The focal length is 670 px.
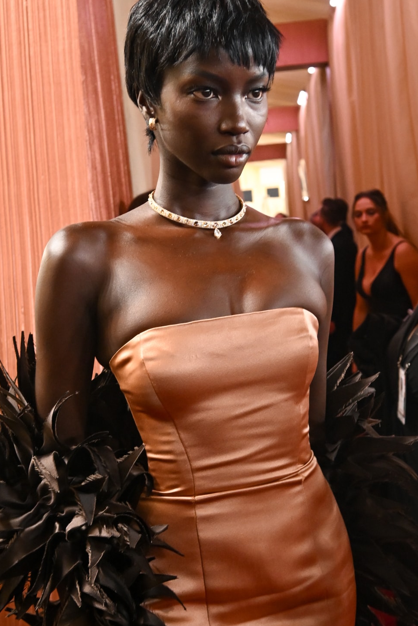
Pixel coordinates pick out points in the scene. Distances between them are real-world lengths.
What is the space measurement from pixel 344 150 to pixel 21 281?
1.07 metres

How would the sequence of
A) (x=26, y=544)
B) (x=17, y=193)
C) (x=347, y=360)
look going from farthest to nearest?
(x=17, y=193), (x=347, y=360), (x=26, y=544)

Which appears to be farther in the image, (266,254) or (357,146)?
(357,146)

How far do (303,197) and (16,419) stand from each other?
1362 mm

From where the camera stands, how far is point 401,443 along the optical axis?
113cm

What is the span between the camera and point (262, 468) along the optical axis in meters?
0.92

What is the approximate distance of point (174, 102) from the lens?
2.94ft

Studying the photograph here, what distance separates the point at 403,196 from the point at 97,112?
866 millimetres

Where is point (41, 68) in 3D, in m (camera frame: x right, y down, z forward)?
(-0.37, -0.54, 1.49)

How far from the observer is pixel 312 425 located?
1127 mm

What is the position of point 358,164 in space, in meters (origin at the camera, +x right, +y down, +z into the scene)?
(0.44, -0.44, 2.00)

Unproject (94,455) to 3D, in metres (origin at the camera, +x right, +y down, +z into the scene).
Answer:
(-0.15, 0.19, 0.90)

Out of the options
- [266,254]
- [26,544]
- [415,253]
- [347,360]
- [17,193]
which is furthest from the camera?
[415,253]

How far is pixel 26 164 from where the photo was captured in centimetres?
149

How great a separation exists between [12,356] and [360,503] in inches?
32.2

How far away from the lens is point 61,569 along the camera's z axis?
809mm

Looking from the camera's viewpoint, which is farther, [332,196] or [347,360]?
[332,196]

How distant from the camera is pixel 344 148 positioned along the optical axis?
2028 mm

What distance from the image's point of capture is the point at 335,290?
77.5 inches

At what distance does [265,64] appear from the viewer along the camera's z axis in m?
0.92

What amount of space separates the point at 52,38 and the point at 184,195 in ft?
2.35

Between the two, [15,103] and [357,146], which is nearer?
[15,103]

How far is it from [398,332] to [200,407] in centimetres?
112
